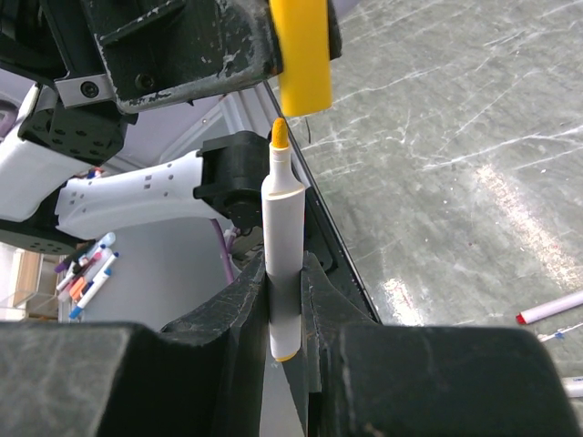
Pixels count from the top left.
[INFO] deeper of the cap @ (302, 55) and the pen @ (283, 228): pen
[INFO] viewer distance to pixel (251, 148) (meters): 0.359
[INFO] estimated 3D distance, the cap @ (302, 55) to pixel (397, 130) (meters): 0.379
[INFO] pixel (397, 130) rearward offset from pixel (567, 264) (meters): 0.132
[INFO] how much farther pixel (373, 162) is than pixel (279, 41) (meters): 0.357
